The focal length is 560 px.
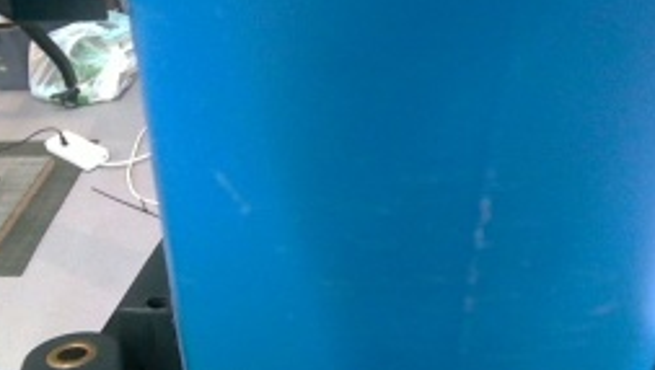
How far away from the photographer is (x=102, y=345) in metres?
0.07

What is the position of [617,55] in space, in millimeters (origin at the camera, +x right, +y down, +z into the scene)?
(19, -9, 39)

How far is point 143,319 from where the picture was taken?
78mm

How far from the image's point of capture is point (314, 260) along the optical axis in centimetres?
4.6

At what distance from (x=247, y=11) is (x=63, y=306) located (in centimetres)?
136.7

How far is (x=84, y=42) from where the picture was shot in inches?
80.37

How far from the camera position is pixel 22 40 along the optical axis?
201.6 cm

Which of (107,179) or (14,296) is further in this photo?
(107,179)

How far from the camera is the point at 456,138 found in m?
0.04

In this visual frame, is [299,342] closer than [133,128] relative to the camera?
Yes

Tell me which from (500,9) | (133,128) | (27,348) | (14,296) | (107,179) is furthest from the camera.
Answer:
(133,128)

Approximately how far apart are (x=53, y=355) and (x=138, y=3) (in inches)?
2.06

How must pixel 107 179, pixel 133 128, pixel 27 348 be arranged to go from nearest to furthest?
pixel 27 348
pixel 107 179
pixel 133 128

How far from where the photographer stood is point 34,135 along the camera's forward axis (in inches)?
72.64

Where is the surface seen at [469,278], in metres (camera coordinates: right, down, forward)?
(0.012, 0.008, 0.046)

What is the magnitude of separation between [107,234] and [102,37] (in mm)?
955

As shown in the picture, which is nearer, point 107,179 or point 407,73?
point 407,73

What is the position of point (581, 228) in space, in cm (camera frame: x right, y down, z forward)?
(2.0, 0.4, 4.5)

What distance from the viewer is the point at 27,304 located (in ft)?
4.07

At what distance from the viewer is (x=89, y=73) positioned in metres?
2.04

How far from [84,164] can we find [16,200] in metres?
0.22

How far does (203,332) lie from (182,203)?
14mm

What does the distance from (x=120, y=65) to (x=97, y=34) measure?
0.14 meters
